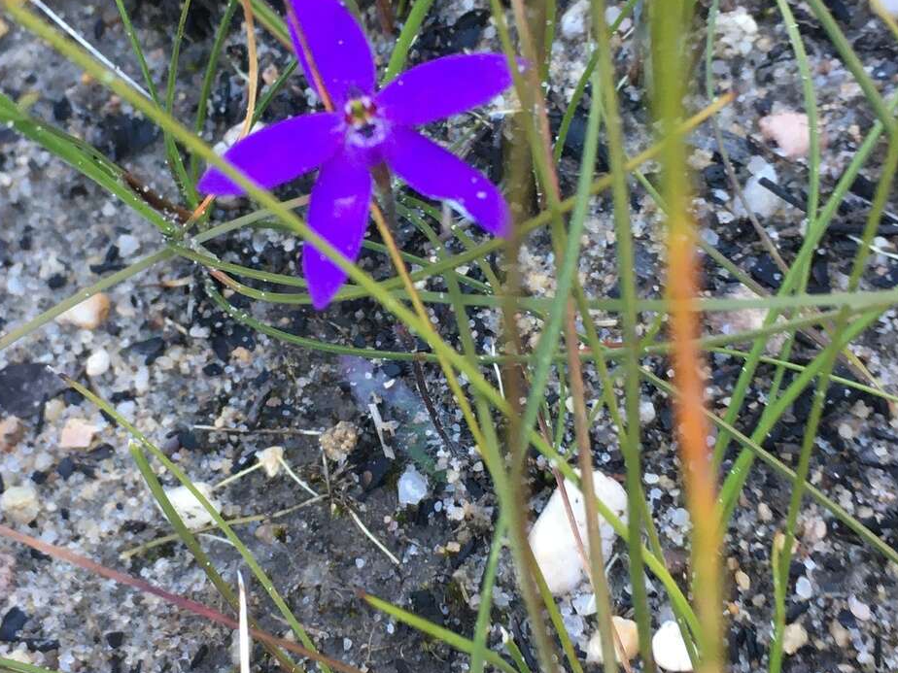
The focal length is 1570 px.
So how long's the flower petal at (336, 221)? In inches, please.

0.5

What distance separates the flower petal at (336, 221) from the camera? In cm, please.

11.7

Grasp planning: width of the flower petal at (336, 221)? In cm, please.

0.4

